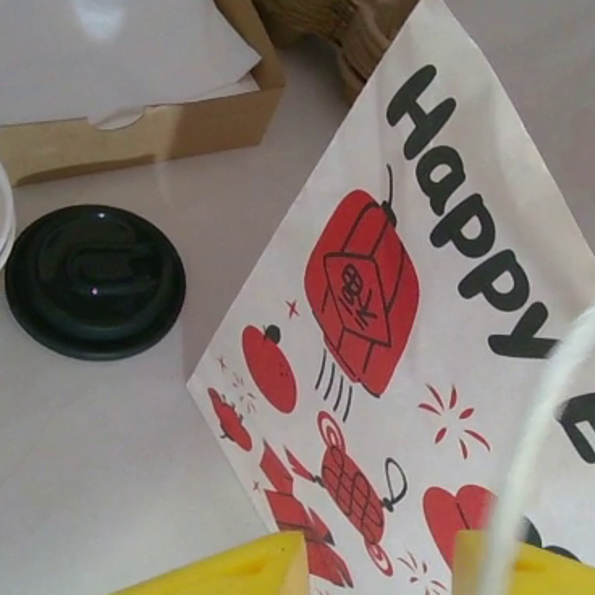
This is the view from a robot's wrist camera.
Along the viewing direction, how far away is the loose black lid in cm? No need to be exact. Return JSON.
Answer: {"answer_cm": 32}
If you want to line up with the loose black lid, is it a left or a right move? Return JSON.
Answer: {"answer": "left"}
